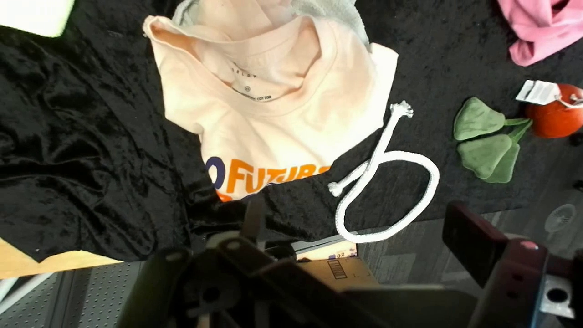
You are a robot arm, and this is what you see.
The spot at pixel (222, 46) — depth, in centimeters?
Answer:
Roughly 27.4 centimeters.
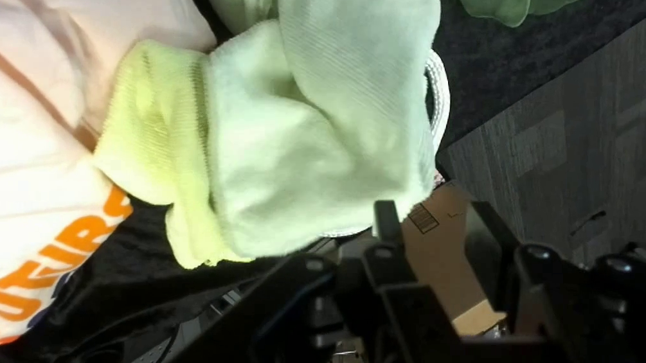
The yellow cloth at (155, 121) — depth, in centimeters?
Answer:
Roughly 24.4 centimeters.
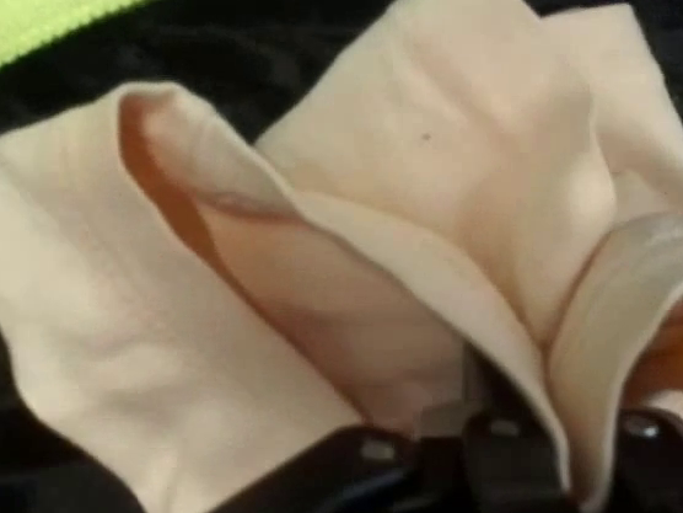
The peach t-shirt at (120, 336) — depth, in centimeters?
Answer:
Roughly 15.7 centimeters.
